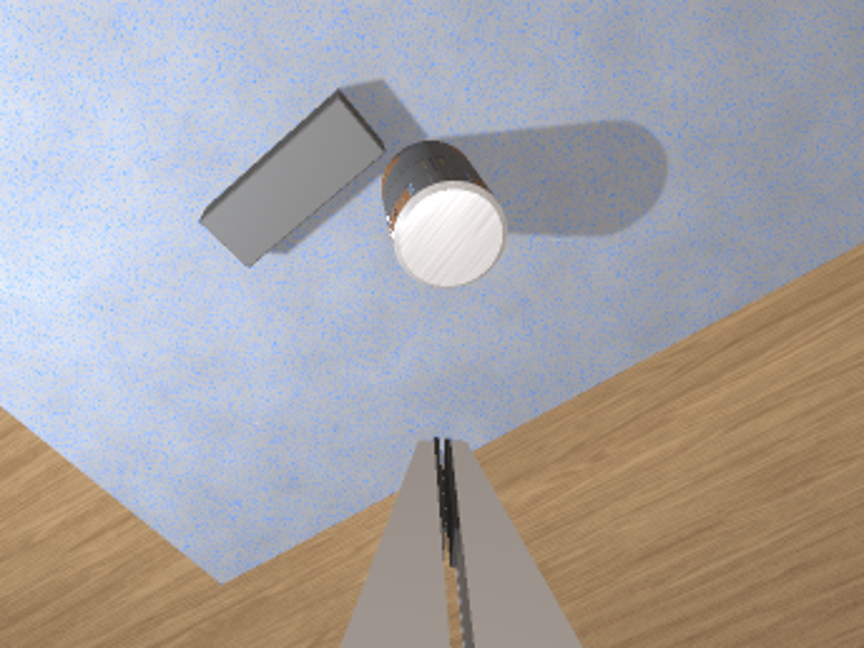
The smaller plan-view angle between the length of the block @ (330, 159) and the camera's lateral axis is 37 deg.
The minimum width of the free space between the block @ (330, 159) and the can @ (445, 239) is 1.3 cm.
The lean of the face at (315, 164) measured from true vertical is 90 deg.
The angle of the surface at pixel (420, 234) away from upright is 90 deg.
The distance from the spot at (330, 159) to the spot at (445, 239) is 10.9 cm.
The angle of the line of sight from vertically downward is 31 deg.
